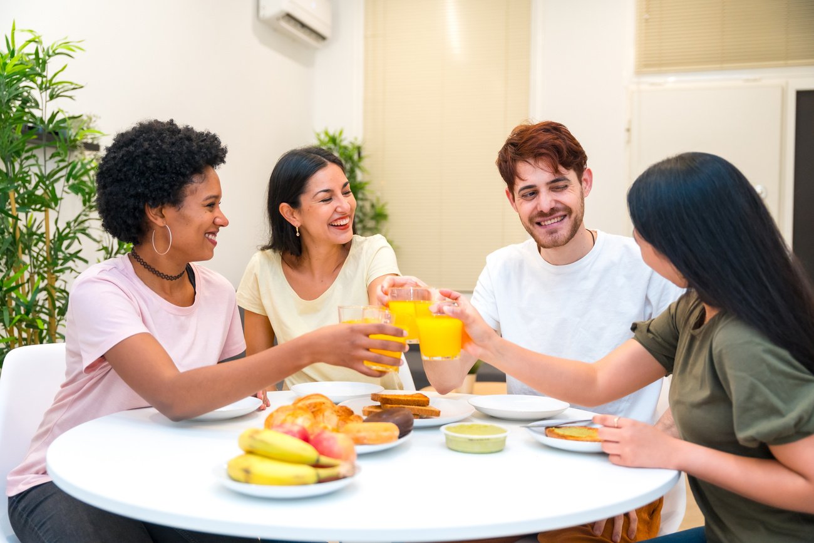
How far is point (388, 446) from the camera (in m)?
1.204
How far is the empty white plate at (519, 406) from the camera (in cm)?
157.3
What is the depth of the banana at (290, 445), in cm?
99.1
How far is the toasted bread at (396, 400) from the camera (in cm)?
155.3
